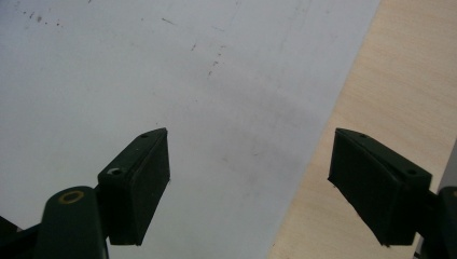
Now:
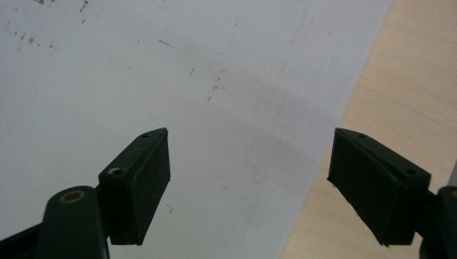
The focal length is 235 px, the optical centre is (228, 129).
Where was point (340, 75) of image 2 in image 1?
[338, 50]
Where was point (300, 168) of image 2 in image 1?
[299, 141]
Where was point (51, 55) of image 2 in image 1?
[57, 33]
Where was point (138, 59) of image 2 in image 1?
[141, 36]
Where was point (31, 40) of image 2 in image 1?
[39, 19]
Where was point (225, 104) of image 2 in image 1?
[225, 78]
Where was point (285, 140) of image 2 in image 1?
[284, 113]
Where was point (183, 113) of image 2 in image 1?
[184, 87]
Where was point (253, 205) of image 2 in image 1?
[252, 177]
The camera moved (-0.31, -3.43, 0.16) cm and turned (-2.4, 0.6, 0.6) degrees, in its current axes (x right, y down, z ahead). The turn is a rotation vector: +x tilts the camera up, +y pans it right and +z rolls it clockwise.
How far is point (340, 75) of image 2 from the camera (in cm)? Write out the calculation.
In image 1: (338, 50)
Lens distortion: small
With the camera's turn undone = (338, 50) rotated by (2.4, -0.6, -0.6) degrees = (336, 38)
Shift in y = 38 − 75 = -37 px
Pixels from centre = 38 − 129 = -91 px
Depth = (focal length × move down − pixels from centre × move ahead) ÷ shift = (235 × (-3.43) − (-91) × 0.16) ÷ (-37) = (-806.05 − (-14.56)) ÷ (-37) = -791.49 ÷ (-37) = 21.4 cm
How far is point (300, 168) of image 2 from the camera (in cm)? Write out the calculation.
In image 1: (299, 141)
Lens distortion: small
With the camera's turn undone = (299, 141) rotated by (2.4, -0.6, -0.6) degrees = (296, 130)
Shift in y = 130 − 168 = -38 px
Pixels from centre = 130 − 129 = 1 px
Depth = (focal length × move down − pixels from centre × move ahead) ÷ shift = (235 × (-3.43) − 1 × 0.16) ÷ (-38) = (-806.05 − 0.16) ÷ (-38) = -806.21 ÷ (-38) = 21.2 cm
